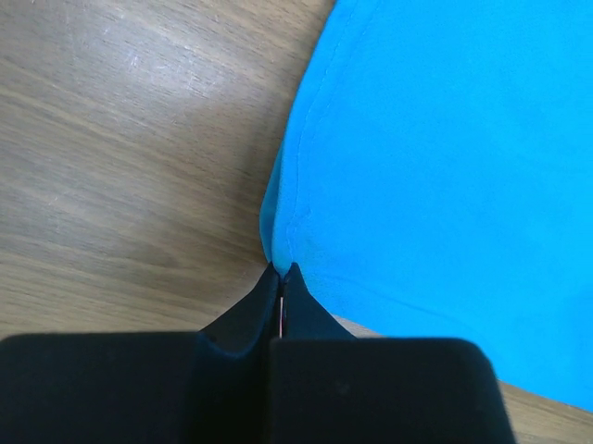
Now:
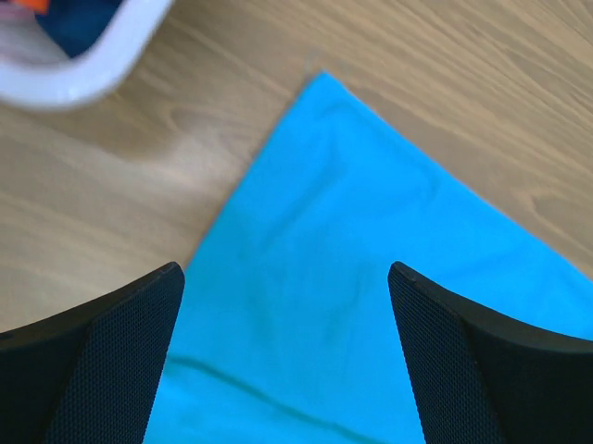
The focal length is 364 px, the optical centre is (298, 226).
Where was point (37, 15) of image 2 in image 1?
out of view
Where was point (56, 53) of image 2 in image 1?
out of view
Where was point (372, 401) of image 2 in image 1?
[578, 267]
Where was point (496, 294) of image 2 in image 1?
out of view
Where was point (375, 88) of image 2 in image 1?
out of view
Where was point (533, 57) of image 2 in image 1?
out of view
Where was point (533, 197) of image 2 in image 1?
out of view
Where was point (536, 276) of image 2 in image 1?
out of view
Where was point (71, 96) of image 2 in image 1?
out of view
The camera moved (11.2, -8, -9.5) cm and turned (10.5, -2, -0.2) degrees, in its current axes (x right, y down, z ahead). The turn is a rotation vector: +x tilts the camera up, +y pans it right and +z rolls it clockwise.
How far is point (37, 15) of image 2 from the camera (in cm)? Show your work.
In image 1: out of view, so can't triangulate
Estimated depth ~ 18.5 cm
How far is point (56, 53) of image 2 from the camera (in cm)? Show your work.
In image 1: out of view, so can't triangulate
Estimated depth ~ 20.3 cm
